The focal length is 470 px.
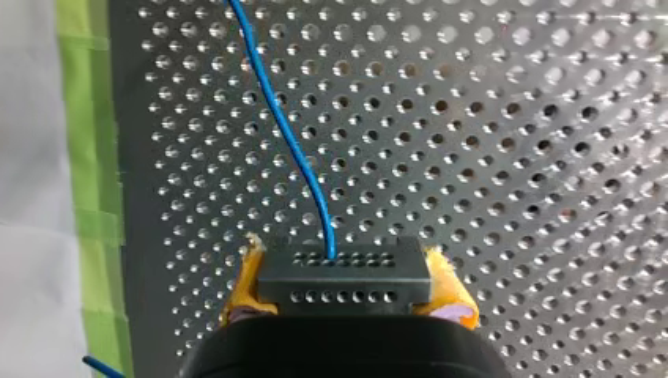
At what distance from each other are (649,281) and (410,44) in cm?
20.1

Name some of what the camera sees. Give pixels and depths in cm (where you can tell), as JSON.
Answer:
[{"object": "table", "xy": [511, 158], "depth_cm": 28.1}, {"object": "black connector", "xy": [344, 266], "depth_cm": 11.7}, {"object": "blue cable", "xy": [287, 134]}]

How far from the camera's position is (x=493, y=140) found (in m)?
0.280

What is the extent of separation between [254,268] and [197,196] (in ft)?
0.755

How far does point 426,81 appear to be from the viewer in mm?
278

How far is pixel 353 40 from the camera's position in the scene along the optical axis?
0.280 metres

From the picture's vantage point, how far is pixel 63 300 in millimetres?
408

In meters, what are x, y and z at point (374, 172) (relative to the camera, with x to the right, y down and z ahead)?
(0.024, -0.019, 0.305)

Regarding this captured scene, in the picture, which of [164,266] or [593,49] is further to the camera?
[164,266]

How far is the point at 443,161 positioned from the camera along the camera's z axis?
0.955 ft

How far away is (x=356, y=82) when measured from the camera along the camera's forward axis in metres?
0.289

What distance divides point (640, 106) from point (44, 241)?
436 millimetres

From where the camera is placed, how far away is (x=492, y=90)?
273 millimetres

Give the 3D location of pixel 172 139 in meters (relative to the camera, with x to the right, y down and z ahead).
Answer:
(-0.114, -0.044, 0.330)

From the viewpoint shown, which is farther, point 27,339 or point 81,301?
point 27,339

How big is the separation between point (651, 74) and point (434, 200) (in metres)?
0.134

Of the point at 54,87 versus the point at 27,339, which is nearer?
the point at 54,87

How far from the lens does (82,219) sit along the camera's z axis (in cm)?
37.4
